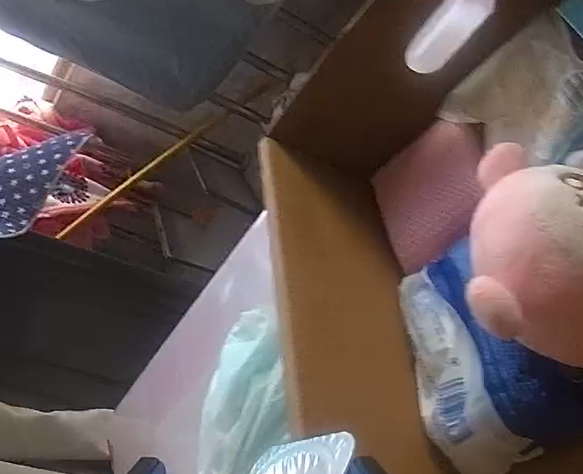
- Determine whether the box located at (327, 318) or point (98, 331) is closer to the camera.
= box located at (327, 318)
- Say the depth of point (522, 434). [metres] Leave out the unit.
= 0.3
- Q: distance between point (98, 331) and the box located at (327, 318) in metres? Leave out the unit.
= 0.8
